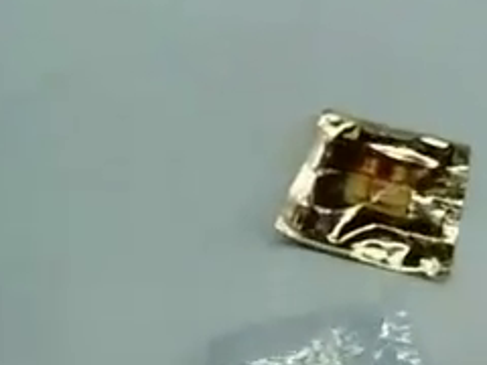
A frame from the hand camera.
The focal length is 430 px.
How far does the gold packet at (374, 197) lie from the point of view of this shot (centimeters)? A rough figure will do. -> I'd estimate 16cm.
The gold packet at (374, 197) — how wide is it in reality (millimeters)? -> That'd be about 63mm.
